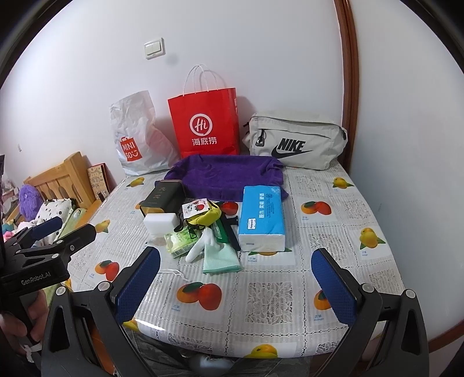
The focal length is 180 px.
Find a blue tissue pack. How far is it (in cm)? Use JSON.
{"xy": [262, 217], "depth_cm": 34.5}
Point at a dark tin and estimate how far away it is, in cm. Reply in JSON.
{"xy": [165, 198], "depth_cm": 42.1}
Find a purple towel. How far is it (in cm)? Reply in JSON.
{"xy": [226, 175], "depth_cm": 59.0}
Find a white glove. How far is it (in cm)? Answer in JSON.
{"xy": [201, 243], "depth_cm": 33.5}
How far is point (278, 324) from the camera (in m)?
0.227
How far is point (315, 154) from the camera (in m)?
0.555
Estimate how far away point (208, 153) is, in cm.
66.1
